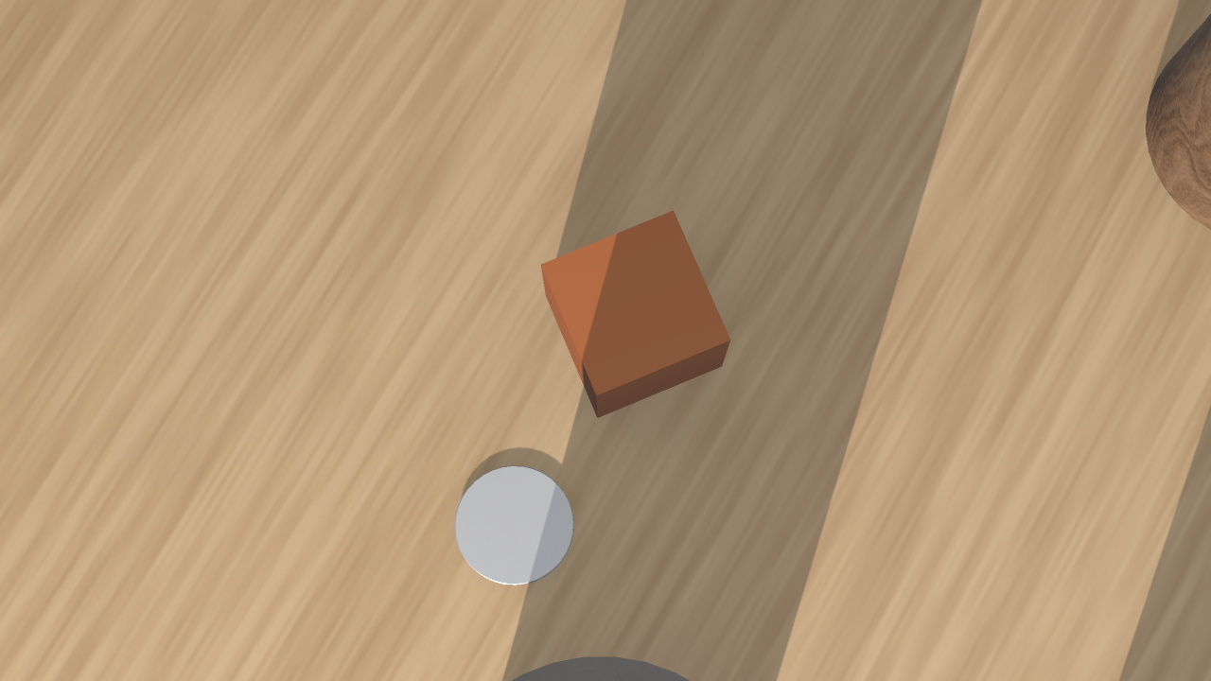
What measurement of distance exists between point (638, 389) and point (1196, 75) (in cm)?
13.1

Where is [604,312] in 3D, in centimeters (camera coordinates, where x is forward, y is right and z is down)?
(36.7, 0.0, -0.6)

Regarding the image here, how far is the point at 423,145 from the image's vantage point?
1.327 feet

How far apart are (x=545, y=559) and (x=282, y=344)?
2.95 inches

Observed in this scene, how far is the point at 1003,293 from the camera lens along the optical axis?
39.8 cm

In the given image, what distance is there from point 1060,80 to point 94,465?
0.231 meters

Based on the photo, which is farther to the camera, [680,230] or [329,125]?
[329,125]

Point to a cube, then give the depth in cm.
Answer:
(635,313), 36.7 cm

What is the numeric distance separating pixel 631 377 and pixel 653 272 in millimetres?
22

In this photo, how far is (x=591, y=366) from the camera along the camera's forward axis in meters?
0.364

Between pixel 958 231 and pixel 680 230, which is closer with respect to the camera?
pixel 680 230

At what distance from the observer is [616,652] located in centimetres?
38.3

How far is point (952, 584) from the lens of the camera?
0.385 m

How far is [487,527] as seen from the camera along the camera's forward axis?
1.266 feet

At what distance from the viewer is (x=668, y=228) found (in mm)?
370

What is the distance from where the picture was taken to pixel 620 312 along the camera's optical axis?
367 millimetres

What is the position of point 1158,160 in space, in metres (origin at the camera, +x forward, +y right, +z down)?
(0.398, 0.122, -0.040)
